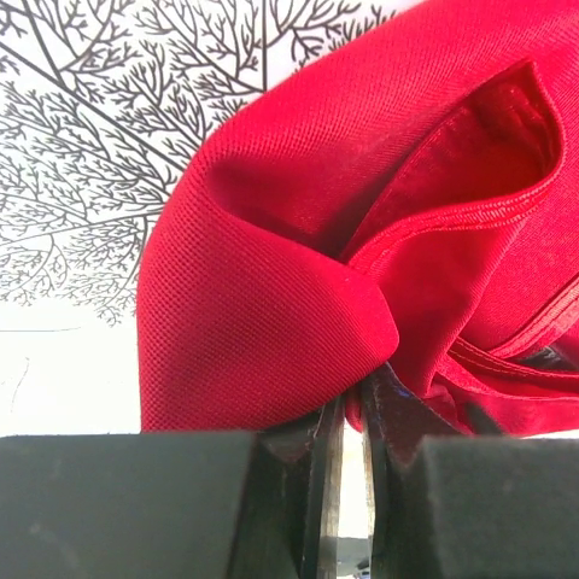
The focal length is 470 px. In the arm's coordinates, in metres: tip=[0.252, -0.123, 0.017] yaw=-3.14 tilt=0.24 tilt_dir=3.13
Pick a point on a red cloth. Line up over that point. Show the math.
Red cloth: pixel (501, 180)
Spot straight below the gripper: (351, 351)
Gap right in the picture ≈ 0.031 m
Gap up in the picture ≈ 0.065 m
Picture right, in the arm's axes = (cos(yaw), sin(yaw)) = (cos(-3.14), sin(-3.14)) = (-1.000, -0.002)
Picture up, in the arm's axes = (-sin(yaw), cos(yaw)) = (0.002, -1.000)
Move = gap right * picture right + gap up * picture up = 0.031 * (-1.000, -0.002) + 0.065 * (0.002, -1.000) = (-0.031, -0.065) m
Goal = tip + move = (0.252, -0.123) + (-0.031, -0.065) = (0.221, -0.188) m
Length of the move = sqrt((-0.031)^2 + (-0.065)^2) = 0.072 m
Already lined up (within 0.02 m)? 0.072 >= 0.02, so no
